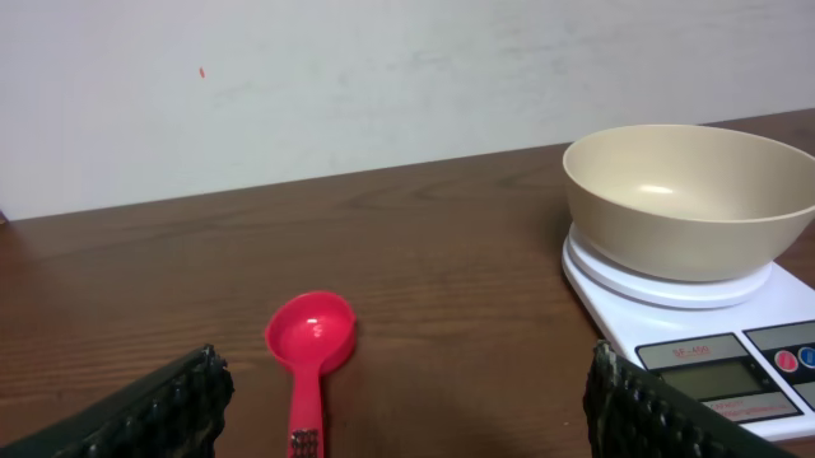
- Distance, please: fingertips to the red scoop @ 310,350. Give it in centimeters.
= 23.4
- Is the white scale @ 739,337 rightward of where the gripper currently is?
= Yes.
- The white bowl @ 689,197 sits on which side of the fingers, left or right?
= right
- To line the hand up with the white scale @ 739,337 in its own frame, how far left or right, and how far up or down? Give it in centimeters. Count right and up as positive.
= 21.2, -10.7
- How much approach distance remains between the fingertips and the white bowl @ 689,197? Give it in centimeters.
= 26.9
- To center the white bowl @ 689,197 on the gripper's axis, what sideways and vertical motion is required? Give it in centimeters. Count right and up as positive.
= 24.6, -6.3
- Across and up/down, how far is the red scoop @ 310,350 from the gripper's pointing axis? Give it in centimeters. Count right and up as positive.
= -7.6, -14.6
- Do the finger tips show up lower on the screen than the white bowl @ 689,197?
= Yes.
